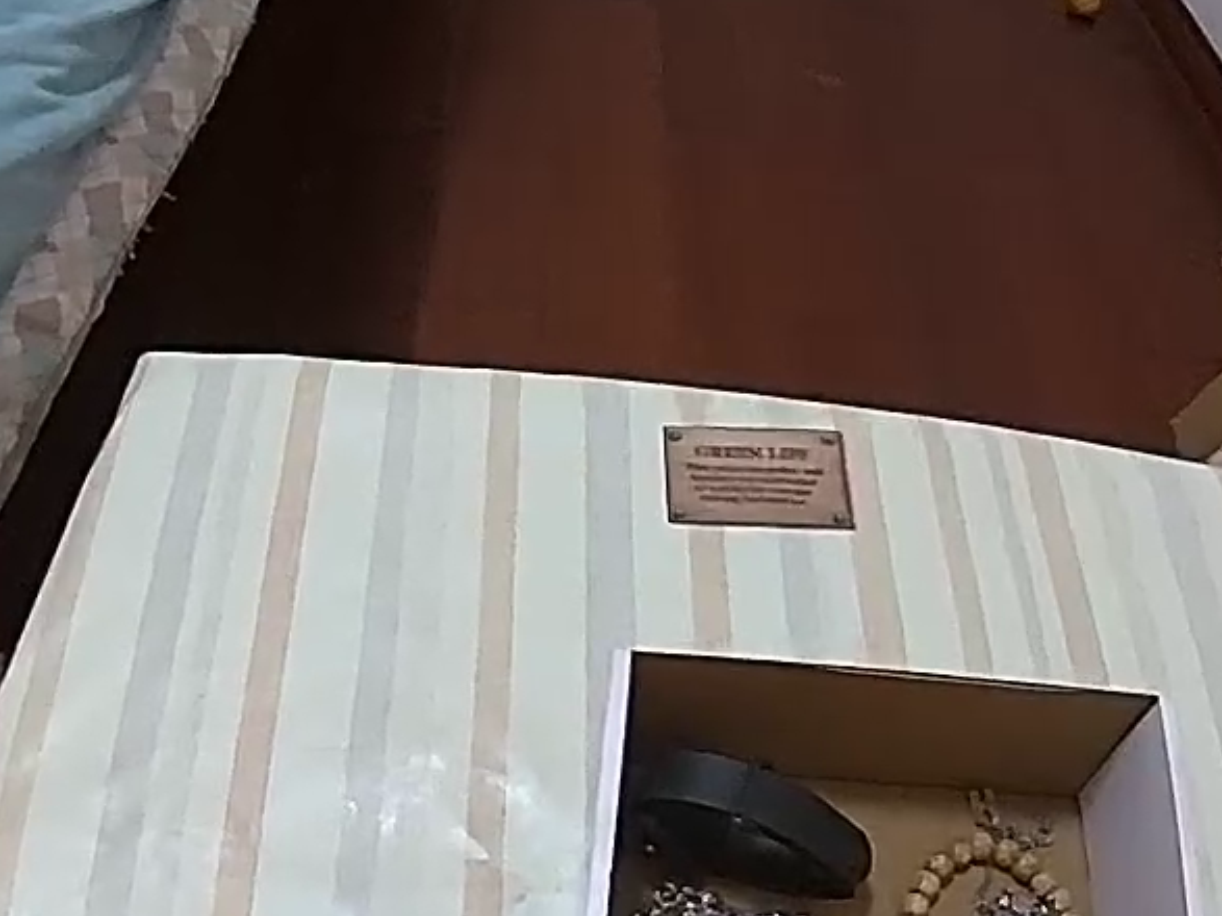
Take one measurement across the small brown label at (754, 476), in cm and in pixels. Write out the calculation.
Physical size ≈ 7.4 cm
Edges: (666, 474), (847, 479)
Size in pixels = √((847 − 666)² + (479 − 474)²) = 181 px
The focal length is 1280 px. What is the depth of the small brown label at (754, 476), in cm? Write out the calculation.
Depth = focal length × physical size / size in pixels = 1280 × 7.4 / 181 = 52.3 cm
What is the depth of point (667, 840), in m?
0.397
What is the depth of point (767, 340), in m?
1.169
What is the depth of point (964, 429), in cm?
51.1
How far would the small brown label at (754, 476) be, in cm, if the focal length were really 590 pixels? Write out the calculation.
Depth = focal length × physical size / size in pixels = 590 × 7.4 / 181 = 24.1 cm
